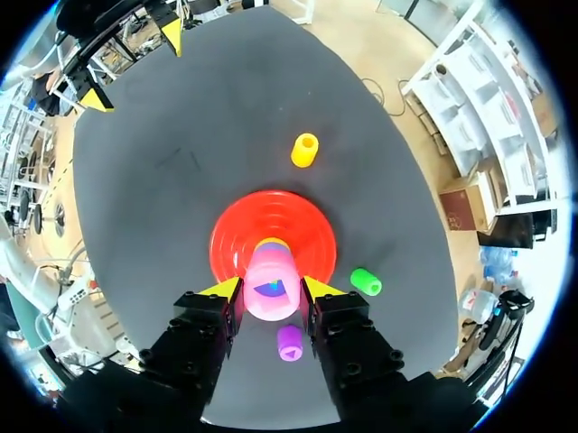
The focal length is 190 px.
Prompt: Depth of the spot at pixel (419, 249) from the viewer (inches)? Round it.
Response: 10 inches.

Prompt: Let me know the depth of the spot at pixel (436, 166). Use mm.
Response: 985 millimeters.

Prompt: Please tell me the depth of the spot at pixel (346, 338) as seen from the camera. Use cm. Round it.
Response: 6 centimeters.

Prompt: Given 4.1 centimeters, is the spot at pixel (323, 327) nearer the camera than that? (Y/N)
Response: N.

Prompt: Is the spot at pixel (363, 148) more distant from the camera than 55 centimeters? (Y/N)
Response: N.

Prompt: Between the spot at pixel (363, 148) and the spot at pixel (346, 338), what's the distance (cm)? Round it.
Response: 27 centimeters.

